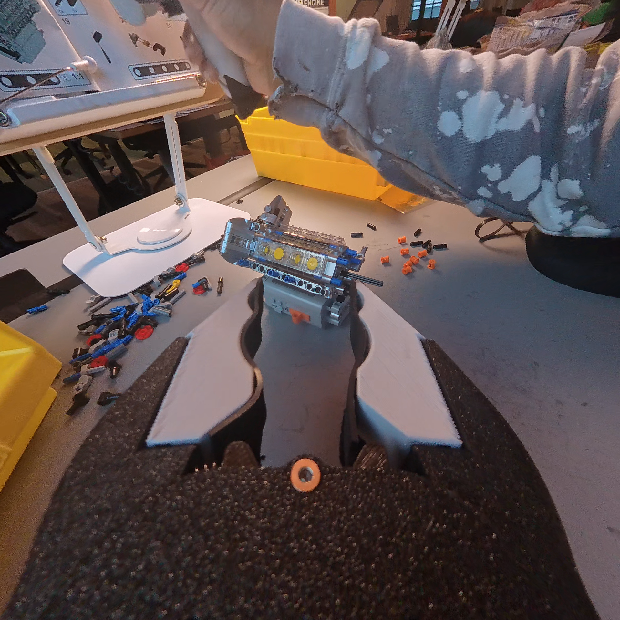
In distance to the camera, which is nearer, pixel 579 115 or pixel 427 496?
pixel 427 496

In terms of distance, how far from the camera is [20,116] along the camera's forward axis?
0.632 feet

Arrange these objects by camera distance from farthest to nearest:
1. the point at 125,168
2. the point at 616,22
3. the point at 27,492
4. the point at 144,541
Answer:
the point at 125,168
the point at 616,22
the point at 27,492
the point at 144,541

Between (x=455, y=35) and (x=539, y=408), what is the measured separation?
1213 mm

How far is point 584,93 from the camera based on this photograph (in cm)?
19.0

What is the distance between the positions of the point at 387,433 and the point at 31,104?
323mm

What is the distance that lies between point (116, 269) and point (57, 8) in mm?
229

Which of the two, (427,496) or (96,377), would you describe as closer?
(427,496)

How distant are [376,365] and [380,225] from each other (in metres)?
0.318

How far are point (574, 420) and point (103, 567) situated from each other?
0.802 feet

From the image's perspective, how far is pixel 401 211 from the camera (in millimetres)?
380

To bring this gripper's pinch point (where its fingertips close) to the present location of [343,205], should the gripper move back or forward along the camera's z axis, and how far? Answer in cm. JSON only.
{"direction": "forward", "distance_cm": 25.8}

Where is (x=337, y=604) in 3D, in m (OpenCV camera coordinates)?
(0.004, 0.043, 0.038)

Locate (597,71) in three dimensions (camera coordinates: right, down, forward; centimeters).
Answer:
(21.0, -17.4, 18.9)

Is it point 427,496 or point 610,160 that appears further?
point 610,160

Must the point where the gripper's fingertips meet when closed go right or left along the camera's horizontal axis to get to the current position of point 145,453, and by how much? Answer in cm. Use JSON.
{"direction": "left", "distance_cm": 3.8}

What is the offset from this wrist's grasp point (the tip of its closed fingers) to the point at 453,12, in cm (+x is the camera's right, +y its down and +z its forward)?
(45.4, -92.8, 67.2)

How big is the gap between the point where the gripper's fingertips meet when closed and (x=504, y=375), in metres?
0.165

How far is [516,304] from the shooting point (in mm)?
243

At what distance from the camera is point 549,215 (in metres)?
0.234

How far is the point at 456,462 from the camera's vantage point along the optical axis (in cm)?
5.8

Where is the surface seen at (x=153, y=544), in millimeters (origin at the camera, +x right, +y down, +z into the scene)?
(-26, 39, 43)

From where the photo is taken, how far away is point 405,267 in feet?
0.941

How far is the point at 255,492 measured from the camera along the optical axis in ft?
0.161

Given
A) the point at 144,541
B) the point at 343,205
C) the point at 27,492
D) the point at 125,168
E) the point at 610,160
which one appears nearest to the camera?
the point at 144,541

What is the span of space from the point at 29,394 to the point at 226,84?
30.6 centimetres

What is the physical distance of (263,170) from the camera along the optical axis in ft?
1.675
